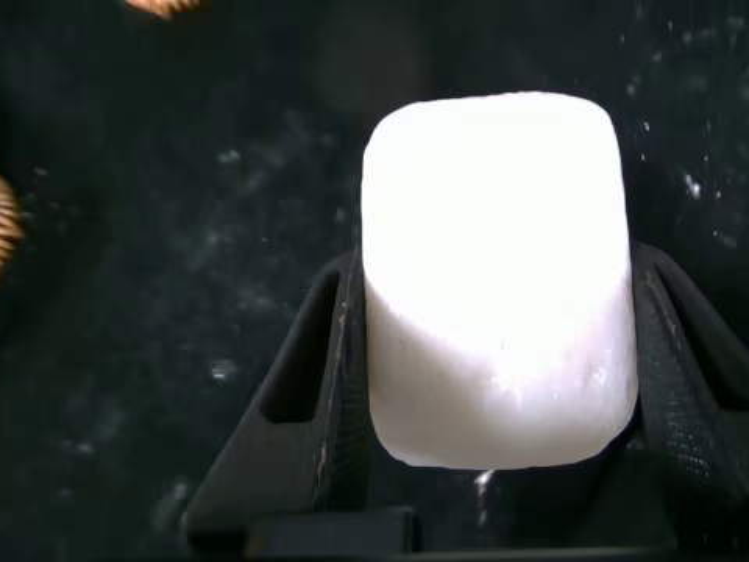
If the robot turns its camera a little to the right, does the white soap bar move toward the middle of the view?
(A) no
(B) yes
Answer: B
If you cut the picture in two and binned the half with the white soap bar, which half, left or right, did you bin?
(A) left
(B) right
Answer: B
